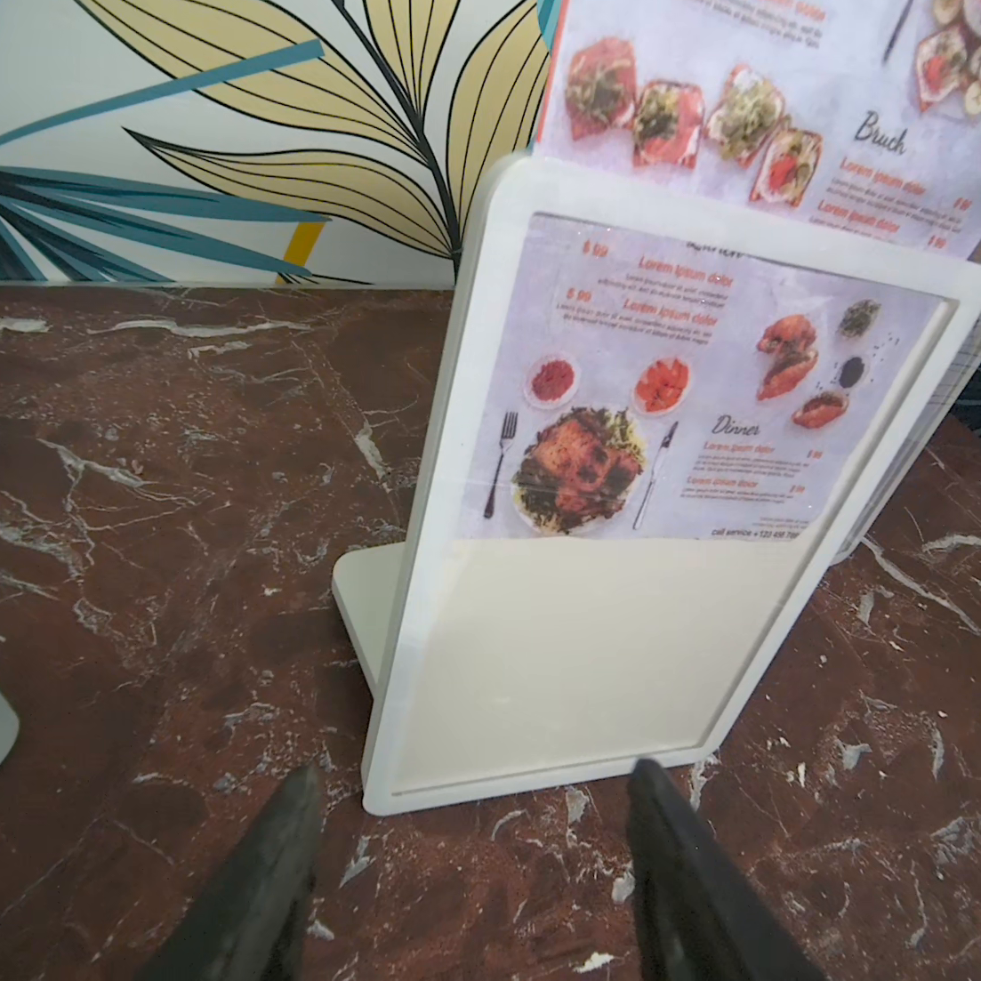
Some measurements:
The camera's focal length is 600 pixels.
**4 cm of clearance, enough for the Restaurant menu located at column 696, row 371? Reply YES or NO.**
NO

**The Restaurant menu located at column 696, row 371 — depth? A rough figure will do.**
17 cm

